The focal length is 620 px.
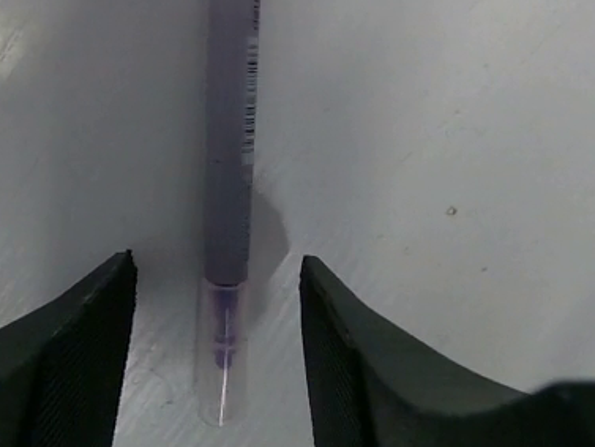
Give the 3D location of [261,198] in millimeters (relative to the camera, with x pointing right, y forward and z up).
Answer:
(-9, 153, 6)

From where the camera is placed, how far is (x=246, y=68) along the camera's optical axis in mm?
142

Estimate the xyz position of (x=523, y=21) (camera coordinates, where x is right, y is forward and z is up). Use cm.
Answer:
(5.8, 16.3, 5.2)

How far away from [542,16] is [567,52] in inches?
0.52

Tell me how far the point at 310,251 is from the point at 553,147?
0.076m

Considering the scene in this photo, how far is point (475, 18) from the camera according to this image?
158mm

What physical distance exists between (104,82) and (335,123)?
0.056 m

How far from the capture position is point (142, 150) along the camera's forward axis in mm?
139

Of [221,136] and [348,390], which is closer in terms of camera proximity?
[348,390]

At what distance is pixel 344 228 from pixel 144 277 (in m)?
0.053

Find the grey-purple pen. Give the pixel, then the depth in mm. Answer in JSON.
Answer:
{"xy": [228, 127], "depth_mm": 144}

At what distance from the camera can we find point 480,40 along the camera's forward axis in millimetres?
160

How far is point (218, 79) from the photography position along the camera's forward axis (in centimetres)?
14.0

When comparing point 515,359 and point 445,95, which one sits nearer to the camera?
point 445,95

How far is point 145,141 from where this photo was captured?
5.47 inches

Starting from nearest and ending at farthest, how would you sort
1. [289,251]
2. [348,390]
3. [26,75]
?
[348,390], [26,75], [289,251]

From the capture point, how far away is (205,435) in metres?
0.169

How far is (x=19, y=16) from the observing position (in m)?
0.122

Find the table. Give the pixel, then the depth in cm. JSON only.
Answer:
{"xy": [556, 48], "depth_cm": 16.9}
